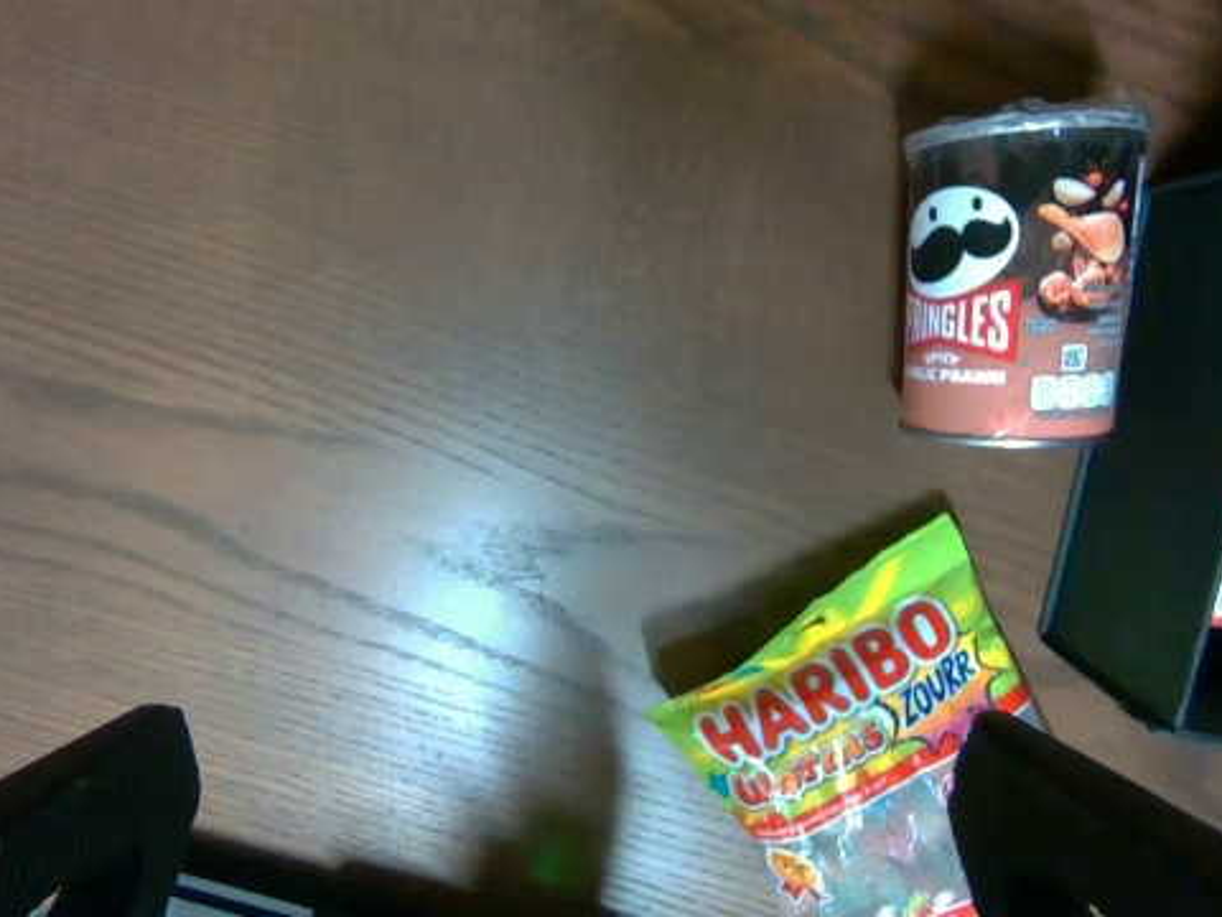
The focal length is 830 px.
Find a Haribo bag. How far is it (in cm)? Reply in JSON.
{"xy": [823, 734], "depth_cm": 32.5}
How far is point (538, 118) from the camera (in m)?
0.313
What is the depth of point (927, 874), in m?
0.339
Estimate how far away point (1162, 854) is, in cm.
6.3
